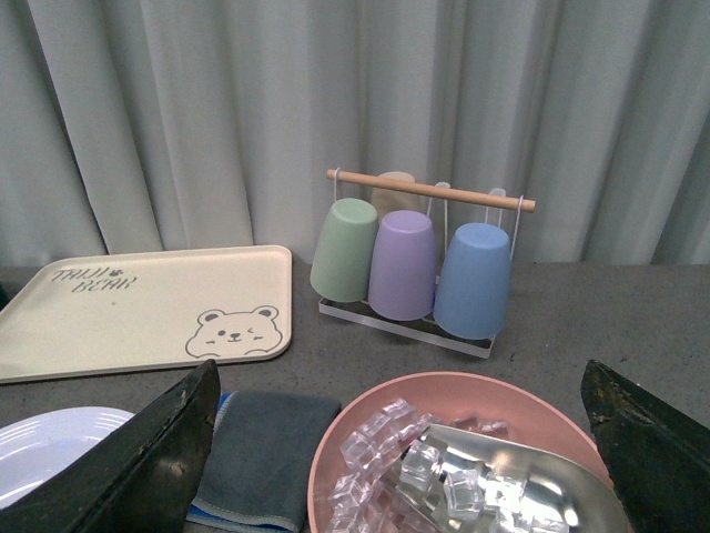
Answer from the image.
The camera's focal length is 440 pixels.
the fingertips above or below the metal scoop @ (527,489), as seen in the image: above
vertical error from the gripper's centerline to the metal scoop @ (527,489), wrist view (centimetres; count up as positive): -19.6
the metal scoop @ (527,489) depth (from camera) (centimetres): 28.6
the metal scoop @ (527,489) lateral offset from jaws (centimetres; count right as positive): 10.4
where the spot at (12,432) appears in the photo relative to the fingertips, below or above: below
